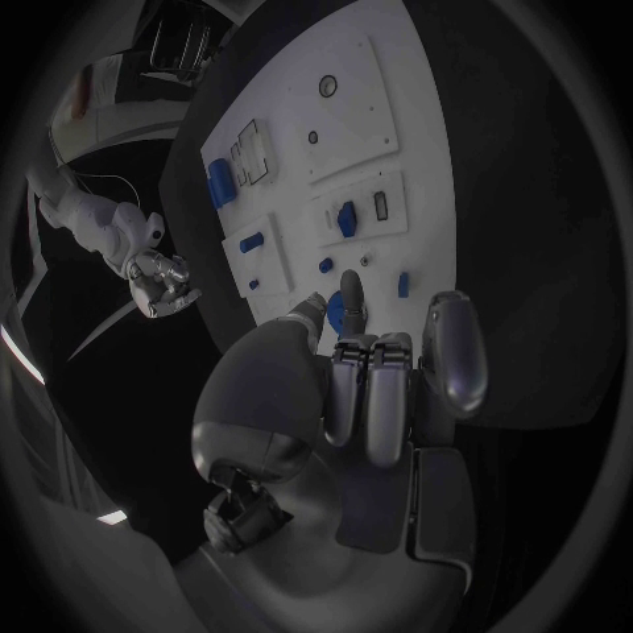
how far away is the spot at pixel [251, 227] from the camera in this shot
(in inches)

Maybe 10.2in.

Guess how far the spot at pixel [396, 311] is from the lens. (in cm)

It's 21.6cm away.

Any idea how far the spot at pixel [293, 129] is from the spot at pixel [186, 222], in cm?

Estimated: 39.9cm.

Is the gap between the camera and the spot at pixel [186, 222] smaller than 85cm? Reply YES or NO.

YES

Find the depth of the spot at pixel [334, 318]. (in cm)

Roughly 24.7cm from the viewpoint.

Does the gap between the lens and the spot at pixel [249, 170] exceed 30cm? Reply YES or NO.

NO

